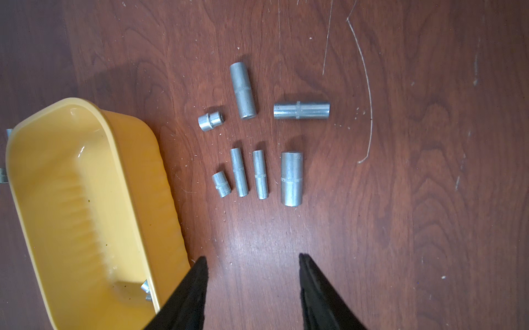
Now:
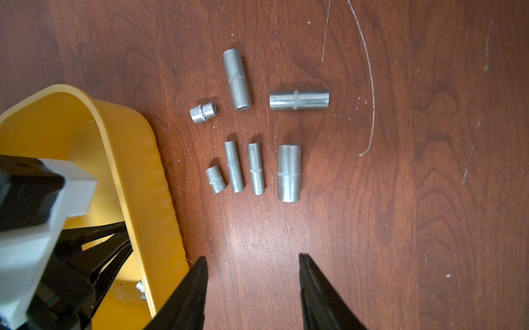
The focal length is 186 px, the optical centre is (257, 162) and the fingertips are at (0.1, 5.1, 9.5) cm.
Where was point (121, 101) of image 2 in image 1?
[131, 110]
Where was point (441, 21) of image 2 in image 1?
[433, 39]
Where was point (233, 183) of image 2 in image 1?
[238, 188]
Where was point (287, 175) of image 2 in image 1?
[290, 181]
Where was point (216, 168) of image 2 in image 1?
[222, 174]
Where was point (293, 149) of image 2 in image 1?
[295, 156]
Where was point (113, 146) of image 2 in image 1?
[120, 154]
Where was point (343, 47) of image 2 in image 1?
[343, 62]
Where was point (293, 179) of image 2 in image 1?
[295, 184]
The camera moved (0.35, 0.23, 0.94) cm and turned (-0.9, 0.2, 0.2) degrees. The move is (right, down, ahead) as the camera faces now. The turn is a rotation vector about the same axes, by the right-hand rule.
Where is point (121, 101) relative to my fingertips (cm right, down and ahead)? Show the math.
Match in image 1: (131, 110)
Lens distortion: small
Corrected for the turn = (131, 110) rotated by (0.9, -0.2, -0.2) degrees = (129, 107)
Disparity in x = 129 - 121 = 8 px, too small to triangulate
Estimated depth ≈ 21.5 cm
Right of the camera ≈ -15.7 cm
Down from the camera ≈ -6.6 cm
Offset = (right, down, depth) - fingertips = (-15.7, -6.6, 21.5) - (0.1, 5.1, 9.5) = (-15.8, -11.7, 12.0) cm
Is that point where the fingertips would close? no
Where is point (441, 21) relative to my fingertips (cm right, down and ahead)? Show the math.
Match in image 1: (433, 39)
Lens distortion: small, but non-square pixels can throw off triangulation
Estimated depth ≈ 12.8 cm
Right of the camera ≈ 12.8 cm
Down from the camera ≈ -9.1 cm
Offset = (right, down, depth) - fingertips = (12.8, -9.1, 12.8) - (0.1, 5.1, 9.5) = (12.7, -14.2, 3.3) cm
Is that point where the fingertips would close? no
